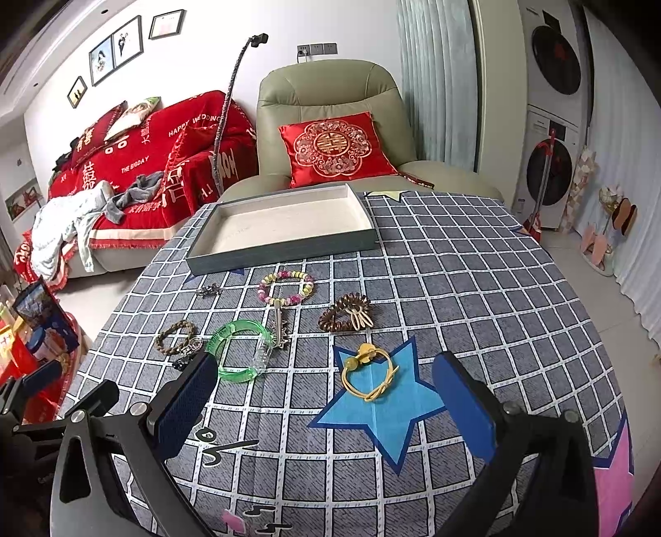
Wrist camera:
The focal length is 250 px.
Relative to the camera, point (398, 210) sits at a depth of 47 cm.
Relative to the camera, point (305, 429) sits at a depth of 19 cm.
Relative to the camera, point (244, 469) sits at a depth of 16 cm.
